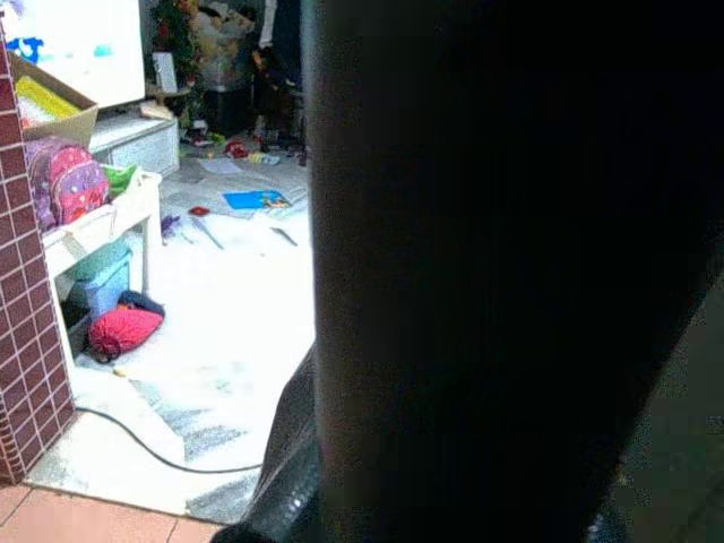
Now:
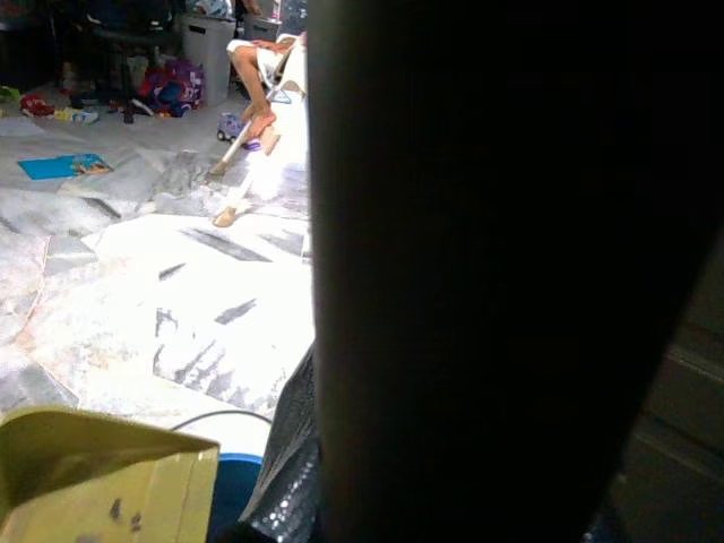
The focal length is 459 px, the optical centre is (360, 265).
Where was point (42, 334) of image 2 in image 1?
[242, 333]
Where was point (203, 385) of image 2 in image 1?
hidden
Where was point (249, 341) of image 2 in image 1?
hidden
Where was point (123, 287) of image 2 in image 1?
[302, 305]
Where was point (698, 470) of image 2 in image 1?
out of view
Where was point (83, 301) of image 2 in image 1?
[271, 311]
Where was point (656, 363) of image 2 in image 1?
on the gripper
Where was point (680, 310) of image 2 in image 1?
on the gripper
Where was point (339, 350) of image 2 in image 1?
on the gripper
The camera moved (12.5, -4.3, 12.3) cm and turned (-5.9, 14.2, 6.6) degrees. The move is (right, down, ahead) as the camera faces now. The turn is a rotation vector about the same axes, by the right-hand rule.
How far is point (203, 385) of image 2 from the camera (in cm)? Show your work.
Match in image 1: hidden, so can't triangulate
Estimated depth ≈ 105.4 cm
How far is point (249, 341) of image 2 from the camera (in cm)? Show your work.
Match in image 1: hidden, so can't triangulate
Estimated depth ≈ 119.8 cm
